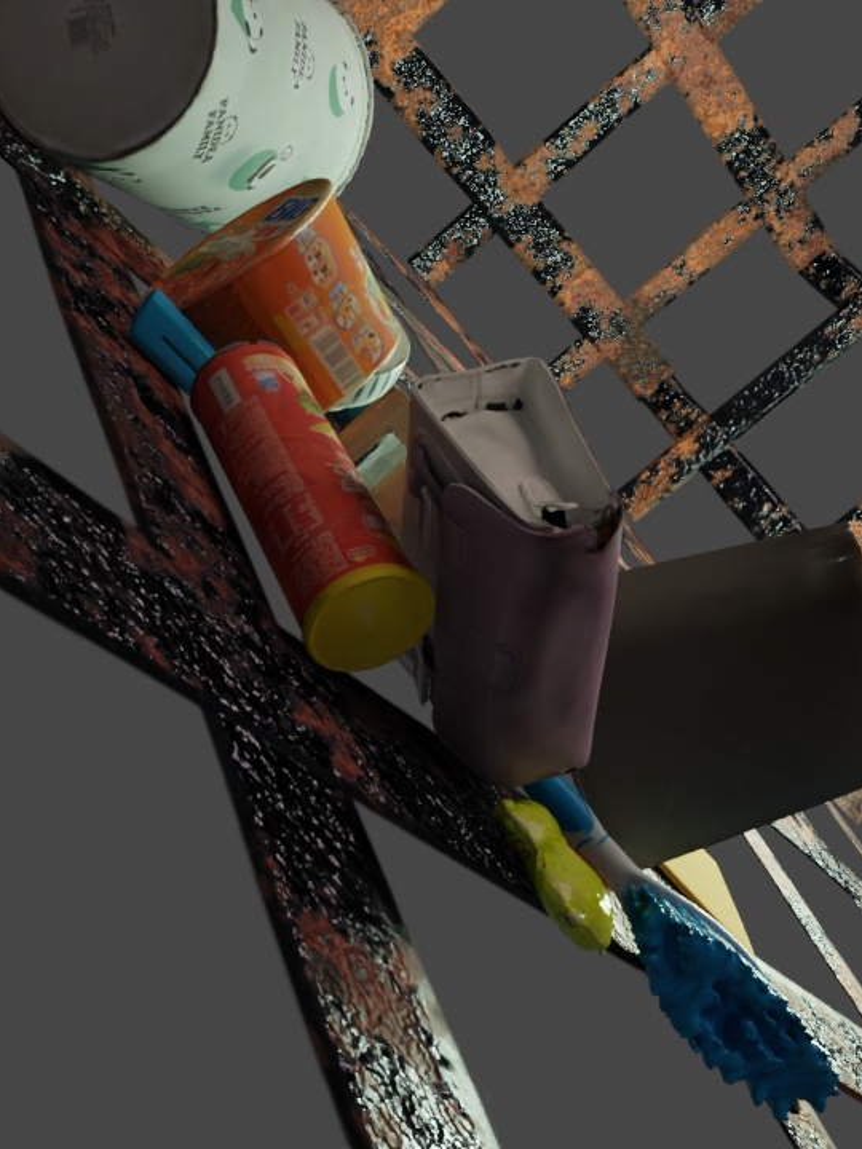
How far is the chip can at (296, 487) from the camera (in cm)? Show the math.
Opposite edges: (238, 343), (390, 663)
True span across the line of sight ≈ 19.7 cm
Apparent span = √((390 - 238)² + (663 - 343)²) = 354 px
Focal length ≈ 1460 px
Distance from the camera = focal length × true span / apparent span = 1460 × 19.7 / 354 = 81.2 cm
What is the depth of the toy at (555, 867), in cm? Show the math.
Opposite edges: (499, 801), (611, 944)
True span across the line of sight ≈ 10.0 cm
Apparent span = √((611 - 499)² + (944 - 801)²) = 182 px
Distance from the camera = focal length × true span / apparent span = 1460 × 10.0 / 182 = 80.2 cm
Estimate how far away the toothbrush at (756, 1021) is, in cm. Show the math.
Opposite edges: (708, 949), (823, 1096)
True span across the line of sight ≈ 12.8 cm
Apparent span = √((823 - 708)² + (1096 - 949)²) = 187 px
Distance from the camera = focal length × true span / apparent span = 1460 × 12.8 / 187 = 99.9 cm
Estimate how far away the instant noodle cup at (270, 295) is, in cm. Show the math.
Opposite edges: (150, 361), (362, 249)
True span across the line of sight ≈ 15.8 cm
Apparent span = √((362 - 150)² + (361 - 249)²) = 240 px
Distance from the camera = focal length × true span / apparent span = 1460 × 15.8 / 240 = 96.1 cm
